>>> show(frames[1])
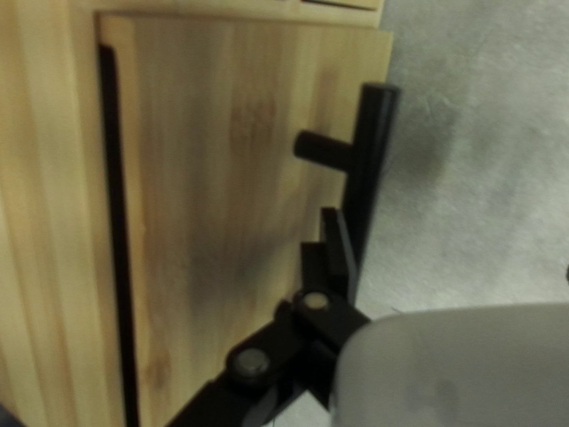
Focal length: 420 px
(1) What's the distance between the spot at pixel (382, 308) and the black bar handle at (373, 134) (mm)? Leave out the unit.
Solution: 155
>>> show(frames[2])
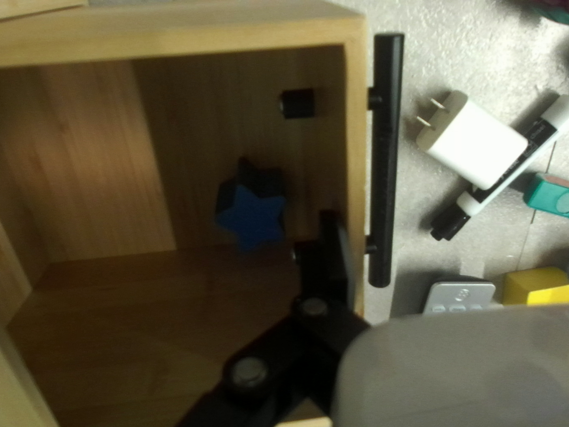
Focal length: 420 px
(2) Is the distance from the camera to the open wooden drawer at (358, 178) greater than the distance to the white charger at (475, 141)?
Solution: No.
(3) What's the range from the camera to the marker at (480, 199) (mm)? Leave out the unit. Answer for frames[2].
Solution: 280
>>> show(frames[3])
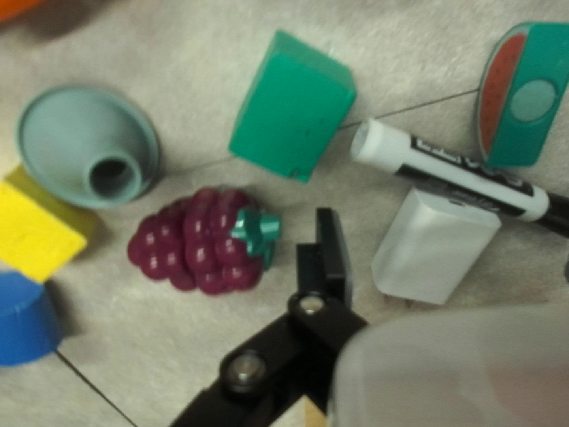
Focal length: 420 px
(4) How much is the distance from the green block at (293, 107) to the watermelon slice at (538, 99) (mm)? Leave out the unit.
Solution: 87
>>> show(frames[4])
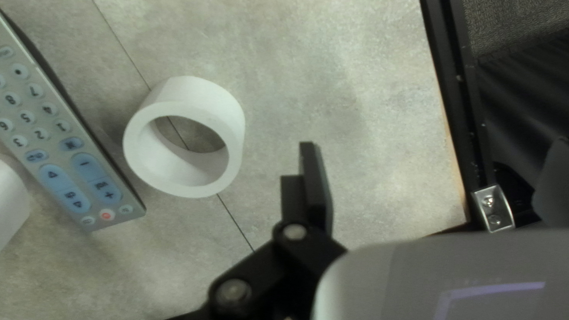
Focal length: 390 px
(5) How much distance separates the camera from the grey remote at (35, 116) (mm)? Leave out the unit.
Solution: 226
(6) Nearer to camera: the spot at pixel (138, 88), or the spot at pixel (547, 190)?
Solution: spot at pixel (547, 190)
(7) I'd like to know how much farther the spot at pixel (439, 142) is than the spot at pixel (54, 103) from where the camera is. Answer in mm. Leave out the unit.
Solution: 50
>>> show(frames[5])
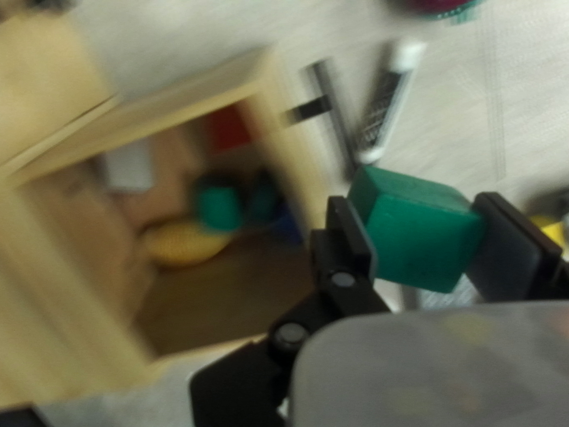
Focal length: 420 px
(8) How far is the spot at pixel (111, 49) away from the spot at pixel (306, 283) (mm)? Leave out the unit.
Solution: 238
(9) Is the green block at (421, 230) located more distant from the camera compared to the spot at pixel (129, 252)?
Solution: No.
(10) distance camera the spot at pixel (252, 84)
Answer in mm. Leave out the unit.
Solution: 192
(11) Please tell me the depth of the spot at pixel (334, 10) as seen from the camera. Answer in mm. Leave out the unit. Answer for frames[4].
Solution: 226
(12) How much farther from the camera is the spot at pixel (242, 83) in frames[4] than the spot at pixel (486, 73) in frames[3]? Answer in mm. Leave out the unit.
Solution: 81
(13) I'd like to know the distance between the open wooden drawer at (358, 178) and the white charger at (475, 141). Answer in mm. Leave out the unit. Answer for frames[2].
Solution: 161
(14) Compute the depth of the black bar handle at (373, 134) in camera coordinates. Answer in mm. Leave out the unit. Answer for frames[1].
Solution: 132
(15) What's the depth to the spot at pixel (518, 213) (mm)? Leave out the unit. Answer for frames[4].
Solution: 295
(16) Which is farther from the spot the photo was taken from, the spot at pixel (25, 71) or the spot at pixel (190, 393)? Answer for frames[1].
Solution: spot at pixel (190, 393)
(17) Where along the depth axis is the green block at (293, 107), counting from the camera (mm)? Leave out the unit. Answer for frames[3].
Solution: 145
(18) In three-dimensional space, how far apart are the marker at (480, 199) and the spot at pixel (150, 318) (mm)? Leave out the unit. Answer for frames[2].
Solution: 220
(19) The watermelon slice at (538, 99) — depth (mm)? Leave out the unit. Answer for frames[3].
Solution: 148
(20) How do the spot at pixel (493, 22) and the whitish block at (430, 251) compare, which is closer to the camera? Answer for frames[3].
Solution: spot at pixel (493, 22)
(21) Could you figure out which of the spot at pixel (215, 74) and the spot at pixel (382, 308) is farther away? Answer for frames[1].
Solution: spot at pixel (382, 308)
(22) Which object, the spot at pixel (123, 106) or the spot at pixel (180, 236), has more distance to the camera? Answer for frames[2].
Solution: spot at pixel (180, 236)
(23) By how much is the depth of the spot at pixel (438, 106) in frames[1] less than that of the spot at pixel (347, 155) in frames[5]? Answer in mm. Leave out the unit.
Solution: 72
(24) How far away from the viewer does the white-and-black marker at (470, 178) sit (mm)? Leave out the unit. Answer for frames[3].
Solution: 177
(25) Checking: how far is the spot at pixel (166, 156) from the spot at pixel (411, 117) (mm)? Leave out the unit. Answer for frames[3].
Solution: 108
